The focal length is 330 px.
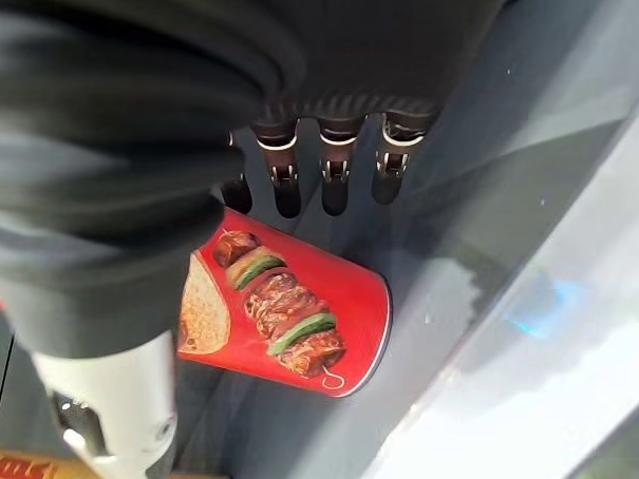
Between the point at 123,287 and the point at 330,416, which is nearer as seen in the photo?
the point at 123,287

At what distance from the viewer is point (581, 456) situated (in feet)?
0.28

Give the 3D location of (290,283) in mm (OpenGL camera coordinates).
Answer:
(-11, -18, -130)

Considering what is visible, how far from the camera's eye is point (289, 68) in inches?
2.50

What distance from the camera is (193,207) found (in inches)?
2.26

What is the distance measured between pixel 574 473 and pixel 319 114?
0.12 m

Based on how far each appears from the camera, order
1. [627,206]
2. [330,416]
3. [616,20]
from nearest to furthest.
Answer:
[627,206] → [616,20] → [330,416]

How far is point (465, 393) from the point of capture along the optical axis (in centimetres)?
10.9

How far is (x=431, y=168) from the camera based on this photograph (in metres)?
0.19

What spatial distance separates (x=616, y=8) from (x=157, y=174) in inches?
6.59

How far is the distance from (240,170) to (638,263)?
0.10m

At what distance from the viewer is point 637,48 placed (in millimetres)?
110

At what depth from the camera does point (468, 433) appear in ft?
0.34

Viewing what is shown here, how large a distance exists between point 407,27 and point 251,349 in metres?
0.11

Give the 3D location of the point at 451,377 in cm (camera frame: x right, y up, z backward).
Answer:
(4.6, -4.8, -11.6)

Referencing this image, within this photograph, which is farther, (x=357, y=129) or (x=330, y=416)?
(x=330, y=416)

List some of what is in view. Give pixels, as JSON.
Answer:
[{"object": "red can", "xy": [295, 318]}]

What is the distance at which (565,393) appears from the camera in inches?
3.56
